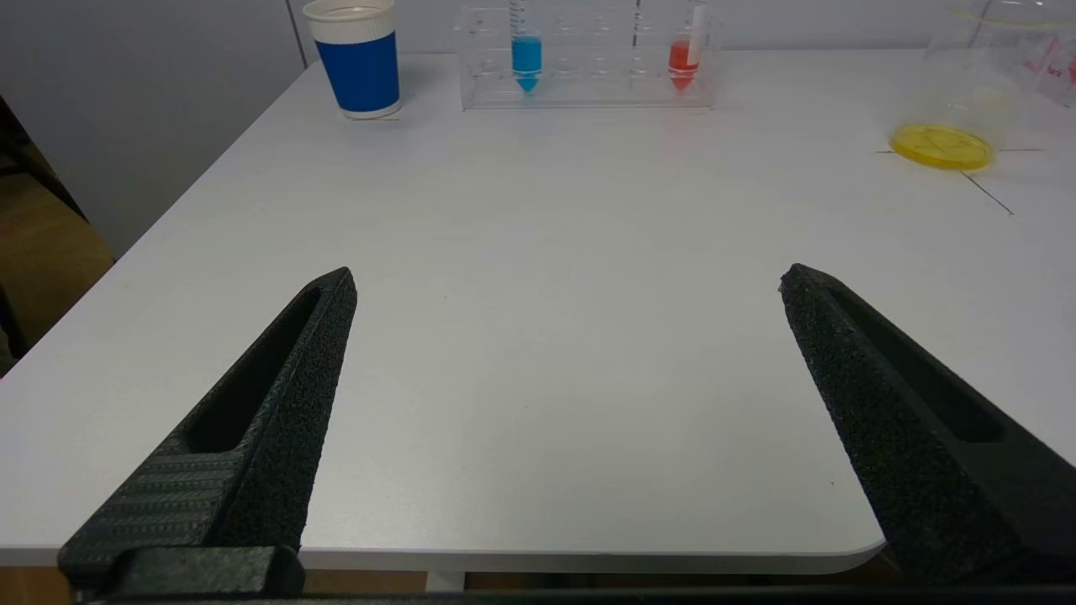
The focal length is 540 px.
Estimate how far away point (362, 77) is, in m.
0.48
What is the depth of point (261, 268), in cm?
34.1
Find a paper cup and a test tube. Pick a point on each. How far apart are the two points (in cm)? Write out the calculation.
Paper cup: pixel (360, 82), depth ≈ 48.2 cm
Test tube: pixel (524, 36), depth ≈ 49.4 cm
Difference across the image ≈ 15.4 cm
Depth difference = 49.4 − 48.2 = 1.2 cm
Straight-line distance = √(difference across the image² + depth difference²) = √(15.4² + 1.2²) = 15.4 cm
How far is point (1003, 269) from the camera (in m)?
0.32
